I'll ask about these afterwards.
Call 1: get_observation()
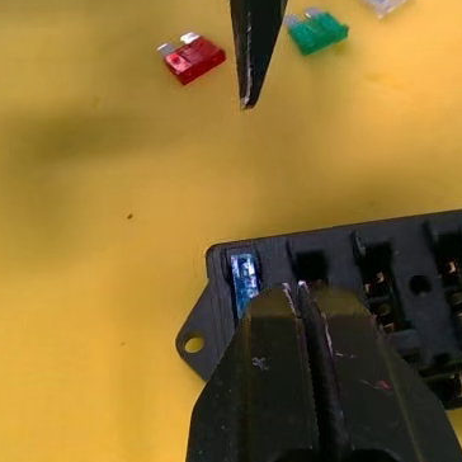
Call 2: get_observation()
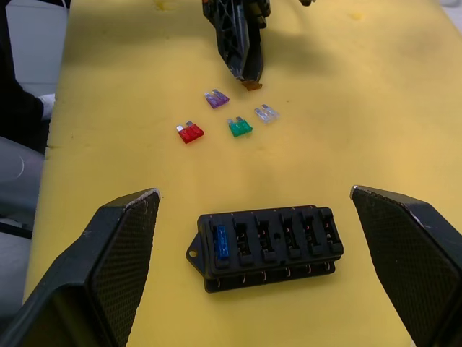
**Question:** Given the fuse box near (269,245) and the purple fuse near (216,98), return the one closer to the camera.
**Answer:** fuse box

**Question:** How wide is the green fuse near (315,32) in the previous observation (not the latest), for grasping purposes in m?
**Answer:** 0.019

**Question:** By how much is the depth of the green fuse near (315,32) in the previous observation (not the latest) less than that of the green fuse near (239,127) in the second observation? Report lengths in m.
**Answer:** 0.074

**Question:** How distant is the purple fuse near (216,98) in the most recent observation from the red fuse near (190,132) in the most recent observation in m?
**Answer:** 0.048

